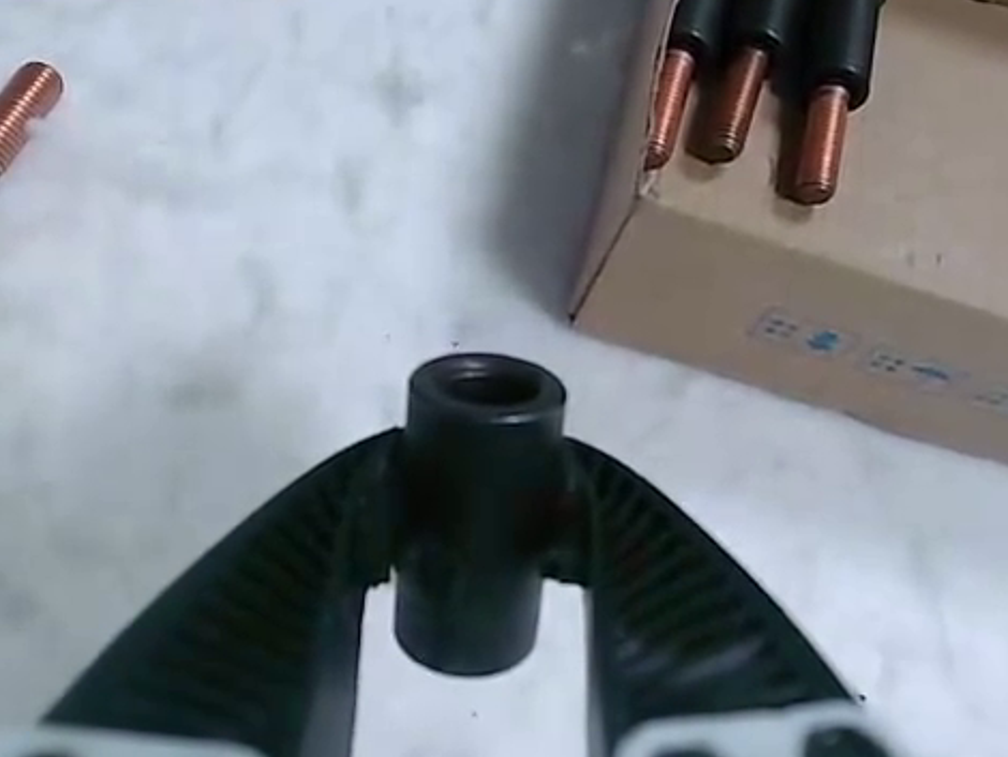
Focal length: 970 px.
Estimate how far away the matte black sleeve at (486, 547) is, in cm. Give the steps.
Physical span ~ 4.3 cm
Edge pixels: (481, 677), (495, 354)
Apparent span = sqrt((495 - 481)**2 + (677 - 354)**2) = 323 px
Depth = focal length * physical span / apparent span = 970 * 4.3 / 323 = 12.9 cm
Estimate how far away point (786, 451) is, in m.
0.208
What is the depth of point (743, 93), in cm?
22.9
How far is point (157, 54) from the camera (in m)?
0.224
